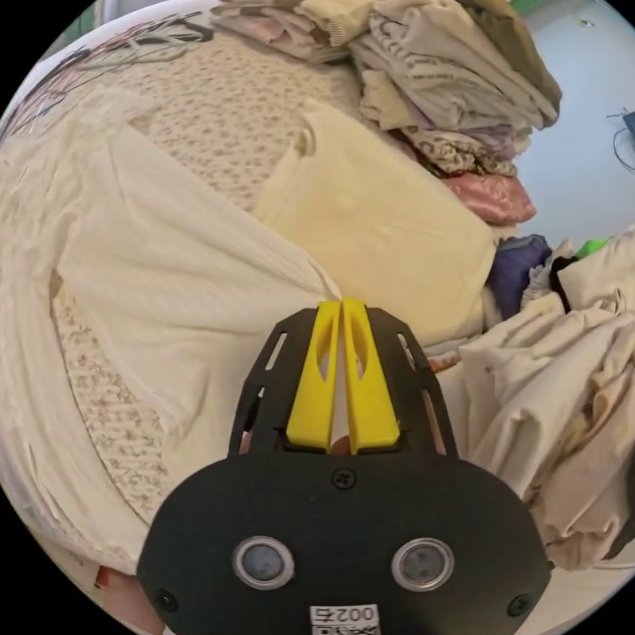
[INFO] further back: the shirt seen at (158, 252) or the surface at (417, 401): shirt seen at (158, 252)
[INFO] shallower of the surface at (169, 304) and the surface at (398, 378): surface at (398, 378)
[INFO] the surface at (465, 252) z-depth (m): 0.23
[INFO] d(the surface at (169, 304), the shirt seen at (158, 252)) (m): 0.06
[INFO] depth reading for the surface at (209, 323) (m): 0.22
